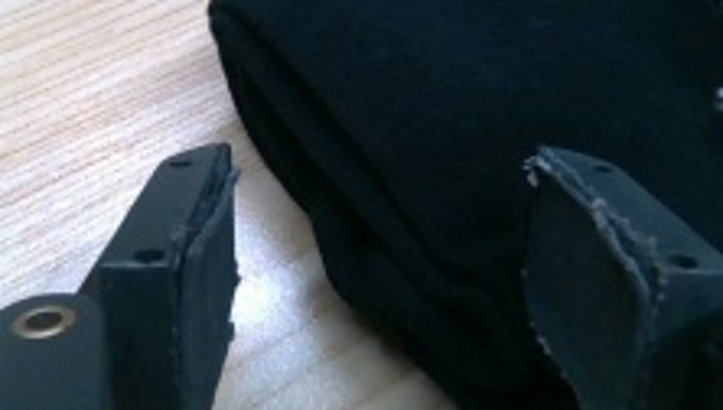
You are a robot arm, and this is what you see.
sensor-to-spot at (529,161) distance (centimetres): 10
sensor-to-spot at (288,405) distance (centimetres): 12
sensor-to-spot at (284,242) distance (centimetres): 13
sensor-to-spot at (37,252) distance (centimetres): 12
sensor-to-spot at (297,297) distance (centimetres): 13
